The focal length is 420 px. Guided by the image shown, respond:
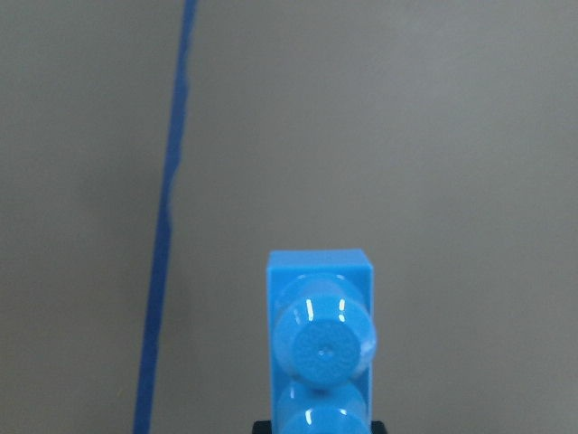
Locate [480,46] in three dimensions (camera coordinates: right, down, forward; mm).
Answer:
(154, -139, 338)

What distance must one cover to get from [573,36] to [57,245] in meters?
0.43

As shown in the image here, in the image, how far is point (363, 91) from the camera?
323 mm

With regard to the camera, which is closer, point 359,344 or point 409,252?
point 359,344

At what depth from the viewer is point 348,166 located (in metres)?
0.31

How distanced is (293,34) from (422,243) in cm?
18.7

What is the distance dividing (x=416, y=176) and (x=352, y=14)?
0.455ft

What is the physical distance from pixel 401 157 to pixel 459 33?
11.6 cm

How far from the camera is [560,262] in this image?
0.33 metres

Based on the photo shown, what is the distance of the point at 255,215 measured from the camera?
301 mm

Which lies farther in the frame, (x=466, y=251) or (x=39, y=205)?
(x=466, y=251)

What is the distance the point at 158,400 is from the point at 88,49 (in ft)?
0.82

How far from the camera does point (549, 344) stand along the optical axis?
321 millimetres

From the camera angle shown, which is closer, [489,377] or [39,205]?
[39,205]

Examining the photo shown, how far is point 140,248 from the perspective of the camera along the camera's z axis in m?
0.29

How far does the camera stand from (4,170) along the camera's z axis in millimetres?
281

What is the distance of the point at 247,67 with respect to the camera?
1.032ft

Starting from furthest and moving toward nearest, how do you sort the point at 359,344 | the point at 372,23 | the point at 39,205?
the point at 372,23, the point at 39,205, the point at 359,344

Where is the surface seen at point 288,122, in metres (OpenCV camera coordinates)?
(-0.001, -0.072, 0.314)

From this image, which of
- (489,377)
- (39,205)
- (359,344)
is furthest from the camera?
(489,377)

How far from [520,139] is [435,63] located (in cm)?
9.0

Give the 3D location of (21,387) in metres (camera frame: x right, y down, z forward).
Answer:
(-0.174, 0.109, 0.271)

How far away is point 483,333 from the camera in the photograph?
0.31 meters
